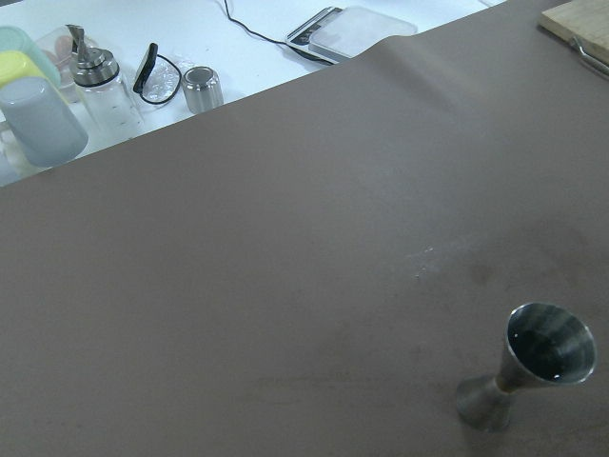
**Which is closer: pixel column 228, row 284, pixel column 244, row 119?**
pixel column 228, row 284

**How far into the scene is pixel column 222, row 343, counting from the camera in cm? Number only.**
36.9

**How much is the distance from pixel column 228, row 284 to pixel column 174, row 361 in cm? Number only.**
8.0

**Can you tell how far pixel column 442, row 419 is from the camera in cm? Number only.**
32.8

